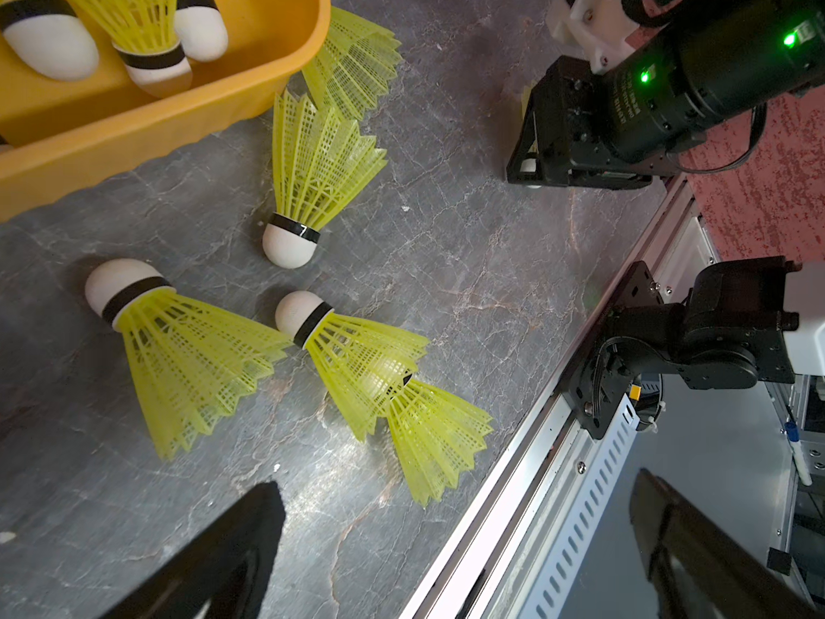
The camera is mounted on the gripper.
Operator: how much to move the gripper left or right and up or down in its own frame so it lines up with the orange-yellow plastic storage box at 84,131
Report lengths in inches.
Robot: Move the gripper 4.8 in to the left and 3.1 in up.
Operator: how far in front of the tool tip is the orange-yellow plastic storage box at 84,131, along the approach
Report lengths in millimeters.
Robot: Approximately 67 mm.
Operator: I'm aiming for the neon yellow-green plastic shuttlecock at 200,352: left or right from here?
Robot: Hmm, left.
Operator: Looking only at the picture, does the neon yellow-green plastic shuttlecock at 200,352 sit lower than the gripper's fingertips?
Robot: No.
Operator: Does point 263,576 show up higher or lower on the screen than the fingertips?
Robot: Point 263,576 is lower in the photo.
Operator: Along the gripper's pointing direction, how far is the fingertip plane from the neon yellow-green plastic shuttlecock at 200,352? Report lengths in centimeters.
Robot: 6.2 cm from the fingertips.
